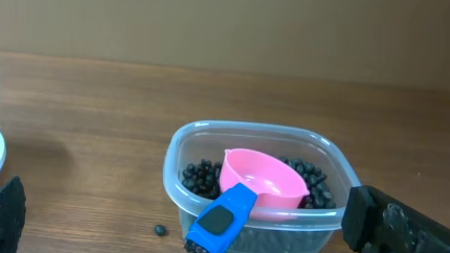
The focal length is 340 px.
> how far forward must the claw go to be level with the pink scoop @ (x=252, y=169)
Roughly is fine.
19 centimeters
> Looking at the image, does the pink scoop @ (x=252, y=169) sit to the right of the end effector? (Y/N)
Y
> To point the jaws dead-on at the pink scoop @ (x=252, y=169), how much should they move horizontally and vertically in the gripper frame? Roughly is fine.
right by 6 centimeters, down by 15 centimeters
